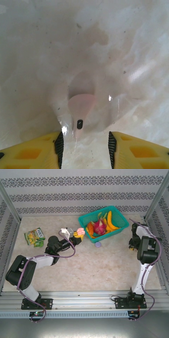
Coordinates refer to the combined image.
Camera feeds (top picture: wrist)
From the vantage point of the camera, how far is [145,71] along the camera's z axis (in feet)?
0.30

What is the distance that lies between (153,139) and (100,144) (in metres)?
0.05

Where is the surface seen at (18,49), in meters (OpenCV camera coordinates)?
(-0.032, -0.017, 0.067)

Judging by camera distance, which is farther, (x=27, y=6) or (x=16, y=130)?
(x=16, y=130)

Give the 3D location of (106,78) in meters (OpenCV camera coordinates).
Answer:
(0.013, -0.004, 0.085)

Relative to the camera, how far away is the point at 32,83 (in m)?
0.07

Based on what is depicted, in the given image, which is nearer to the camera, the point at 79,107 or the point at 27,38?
the point at 27,38

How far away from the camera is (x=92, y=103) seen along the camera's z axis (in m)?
0.09

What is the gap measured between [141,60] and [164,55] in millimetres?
17

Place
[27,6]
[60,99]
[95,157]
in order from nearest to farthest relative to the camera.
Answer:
1. [27,6]
2. [60,99]
3. [95,157]

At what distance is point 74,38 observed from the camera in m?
0.07

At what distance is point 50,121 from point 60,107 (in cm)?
1.2

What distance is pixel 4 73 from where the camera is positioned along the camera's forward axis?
6.9cm

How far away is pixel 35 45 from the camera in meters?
0.07

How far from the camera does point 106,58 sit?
80mm

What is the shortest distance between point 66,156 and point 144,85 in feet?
0.25

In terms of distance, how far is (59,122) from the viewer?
0.289 ft
